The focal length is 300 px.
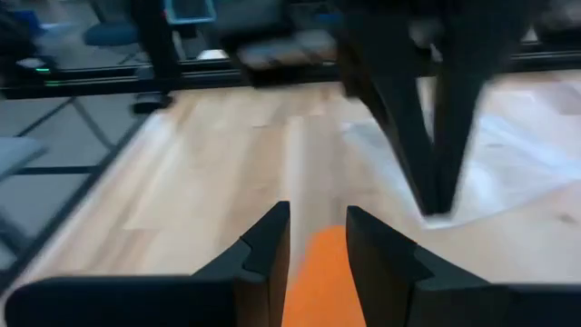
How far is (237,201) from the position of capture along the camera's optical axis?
25.5 centimetres

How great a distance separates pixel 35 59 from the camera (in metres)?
0.46

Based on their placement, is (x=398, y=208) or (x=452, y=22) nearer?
(x=452, y=22)

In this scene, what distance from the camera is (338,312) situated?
0.16 meters

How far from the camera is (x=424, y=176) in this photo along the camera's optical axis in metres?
0.11

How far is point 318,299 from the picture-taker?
17.1 cm

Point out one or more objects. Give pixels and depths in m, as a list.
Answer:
- orange roll (320, 278): 0.182 m

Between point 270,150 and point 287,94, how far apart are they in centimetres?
13.0

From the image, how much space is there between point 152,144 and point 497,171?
35.2 cm

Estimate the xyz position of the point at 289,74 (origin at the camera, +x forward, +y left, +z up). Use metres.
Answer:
(0.167, 0.002, 0.052)

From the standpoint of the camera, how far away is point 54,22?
10.400 feet

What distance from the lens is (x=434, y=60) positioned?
11.2 cm

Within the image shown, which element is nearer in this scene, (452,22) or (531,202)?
(452,22)

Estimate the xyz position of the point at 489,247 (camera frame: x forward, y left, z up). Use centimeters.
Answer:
(20.1, -13.7, -5.7)

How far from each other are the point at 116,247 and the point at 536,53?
56.6 cm

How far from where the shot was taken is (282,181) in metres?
0.27

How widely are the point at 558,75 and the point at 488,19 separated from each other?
412 mm

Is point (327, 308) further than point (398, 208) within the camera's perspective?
No
